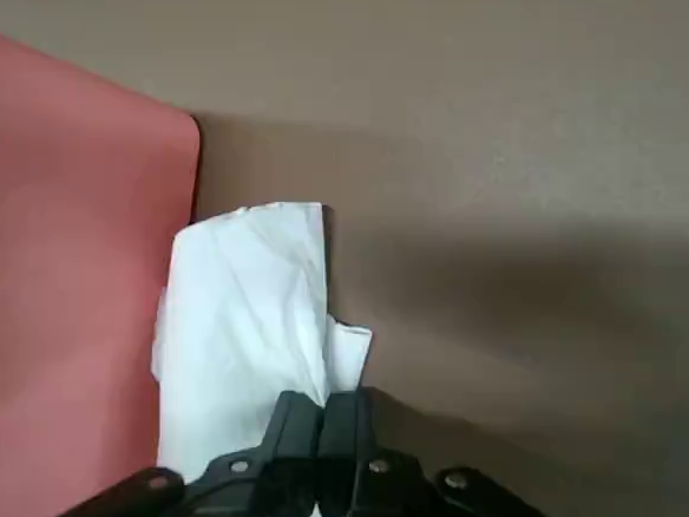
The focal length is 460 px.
Judging by depth only, is pixel (645,74) nearer to the viewer than pixel (435,27)? (Y/N) Y
Ranking pixel (393,359) and pixel (14,242) by distance from the camera, which comes out farther? Pixel (393,359)
is pixel (208,116) nearer to camera compared to pixel (54,154)
(Y/N) N
